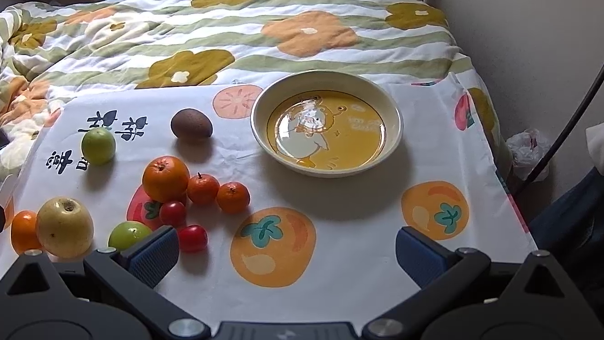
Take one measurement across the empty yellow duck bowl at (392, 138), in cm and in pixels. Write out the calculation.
Physical span: about 19.6 cm
Opposite edges: (250, 116), (401, 133)
Span in pixels = sqrt((401 - 250)^2 + (133 - 116)^2) = 152 px
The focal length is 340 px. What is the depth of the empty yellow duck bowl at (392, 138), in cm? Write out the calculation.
Depth = focal length * physical span / span in pixels = 340 * 19.6 / 152 = 43.8 cm
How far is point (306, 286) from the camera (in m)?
0.320
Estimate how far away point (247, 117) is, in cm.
48.8
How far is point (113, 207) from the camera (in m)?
0.389
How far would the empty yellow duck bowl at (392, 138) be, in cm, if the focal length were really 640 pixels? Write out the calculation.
Depth = focal length * physical span / span in pixels = 640 * 19.6 / 152 = 82.5 cm
